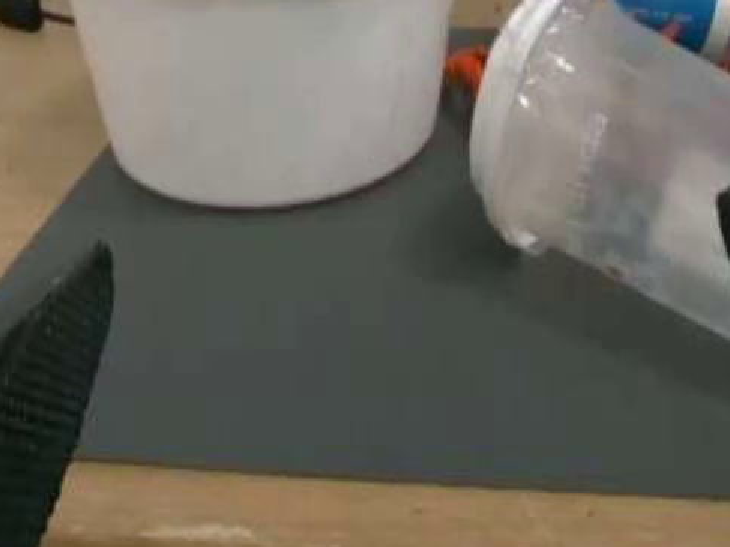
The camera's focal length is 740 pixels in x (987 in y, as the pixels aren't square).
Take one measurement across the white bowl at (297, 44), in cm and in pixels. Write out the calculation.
Actual size ~ 17.7 cm
Opposite edges: (82, 50), (444, 40)
Size in the image = sqrt((444 - 82)**2 + (50 - 40)**2) = 362 px
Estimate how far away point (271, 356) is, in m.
0.268
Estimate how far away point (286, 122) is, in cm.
33.1
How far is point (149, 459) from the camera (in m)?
0.230
